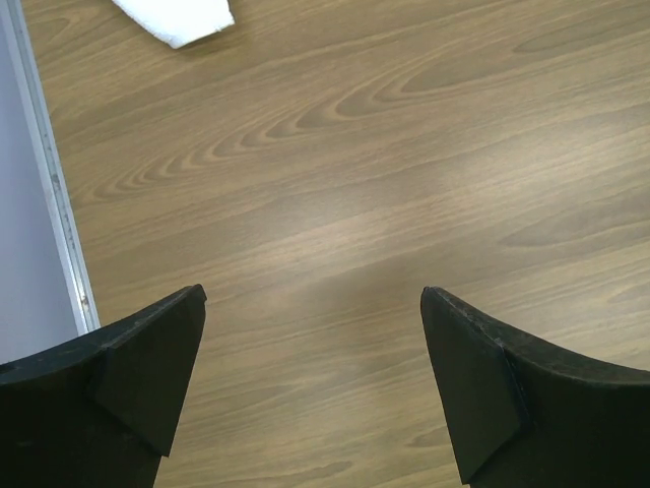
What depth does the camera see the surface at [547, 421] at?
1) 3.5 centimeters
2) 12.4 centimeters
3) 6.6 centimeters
3)
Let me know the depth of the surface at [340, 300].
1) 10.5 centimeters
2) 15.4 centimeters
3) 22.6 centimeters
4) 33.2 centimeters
4)
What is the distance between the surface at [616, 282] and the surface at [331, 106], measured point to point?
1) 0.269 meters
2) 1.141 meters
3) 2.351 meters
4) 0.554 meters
1)
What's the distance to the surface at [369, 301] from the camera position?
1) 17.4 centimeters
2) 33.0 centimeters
2)
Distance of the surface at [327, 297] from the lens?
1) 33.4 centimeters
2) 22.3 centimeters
1)
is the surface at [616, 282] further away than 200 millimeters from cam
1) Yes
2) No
1)
